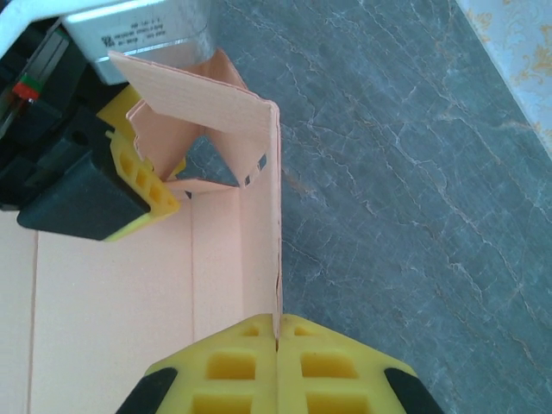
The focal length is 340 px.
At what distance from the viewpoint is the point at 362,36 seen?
31.5 centimetres

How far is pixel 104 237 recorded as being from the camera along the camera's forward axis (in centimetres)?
16.2

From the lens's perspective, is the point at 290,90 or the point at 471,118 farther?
the point at 471,118

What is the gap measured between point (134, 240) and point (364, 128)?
20.6cm

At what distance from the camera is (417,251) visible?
11.15 inches

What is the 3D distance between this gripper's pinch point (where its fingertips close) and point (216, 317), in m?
0.136

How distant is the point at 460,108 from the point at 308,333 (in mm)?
318

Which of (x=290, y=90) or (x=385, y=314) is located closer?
(x=385, y=314)

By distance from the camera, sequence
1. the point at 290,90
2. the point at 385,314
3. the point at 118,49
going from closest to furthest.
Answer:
the point at 118,49 → the point at 385,314 → the point at 290,90

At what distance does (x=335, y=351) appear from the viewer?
0.234 feet

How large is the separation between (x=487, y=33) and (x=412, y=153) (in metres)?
0.178

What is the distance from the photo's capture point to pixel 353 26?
315mm

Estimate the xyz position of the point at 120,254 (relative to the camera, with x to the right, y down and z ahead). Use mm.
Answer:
(-103, 32, 218)

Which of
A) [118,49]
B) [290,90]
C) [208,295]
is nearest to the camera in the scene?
[118,49]

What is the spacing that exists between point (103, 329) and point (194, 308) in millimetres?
57

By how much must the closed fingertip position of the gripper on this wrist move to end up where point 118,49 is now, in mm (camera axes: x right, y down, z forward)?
(-55, -87, 20)

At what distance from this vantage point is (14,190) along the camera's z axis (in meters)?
0.136

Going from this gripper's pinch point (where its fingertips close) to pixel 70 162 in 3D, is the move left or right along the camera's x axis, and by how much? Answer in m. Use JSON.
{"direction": "left", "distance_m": 0.081}

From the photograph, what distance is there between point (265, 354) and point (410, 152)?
27.2cm

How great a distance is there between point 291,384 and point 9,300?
0.708 feet

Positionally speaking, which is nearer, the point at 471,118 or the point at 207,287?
the point at 207,287

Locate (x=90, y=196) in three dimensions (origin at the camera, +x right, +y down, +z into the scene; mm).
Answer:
(-77, -3, 136)

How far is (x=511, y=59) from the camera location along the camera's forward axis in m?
0.344

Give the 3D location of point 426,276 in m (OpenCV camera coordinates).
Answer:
(0.123, 0.060, 0.280)

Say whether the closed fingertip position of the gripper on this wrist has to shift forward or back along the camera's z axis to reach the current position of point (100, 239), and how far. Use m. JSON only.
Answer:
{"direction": "forward", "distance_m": 0.070}

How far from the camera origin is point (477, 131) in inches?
12.60

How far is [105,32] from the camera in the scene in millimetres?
107
